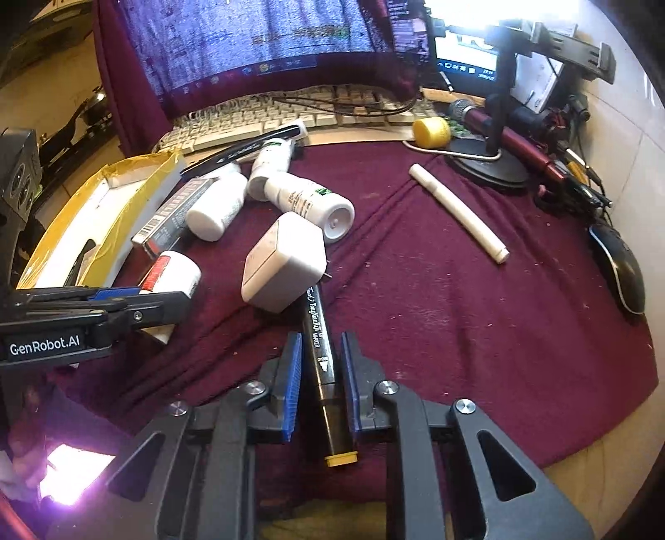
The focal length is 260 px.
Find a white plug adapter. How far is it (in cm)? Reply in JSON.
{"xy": [285, 263], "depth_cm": 11.9}
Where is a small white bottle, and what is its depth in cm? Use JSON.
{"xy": [306, 197], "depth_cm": 17.1}
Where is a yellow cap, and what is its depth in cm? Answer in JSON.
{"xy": [432, 132], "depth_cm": 24.4}
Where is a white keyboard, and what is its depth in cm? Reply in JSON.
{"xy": [241, 119], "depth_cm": 32.6}
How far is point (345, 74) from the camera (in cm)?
31.8
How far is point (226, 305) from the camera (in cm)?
16.1
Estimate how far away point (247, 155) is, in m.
0.259
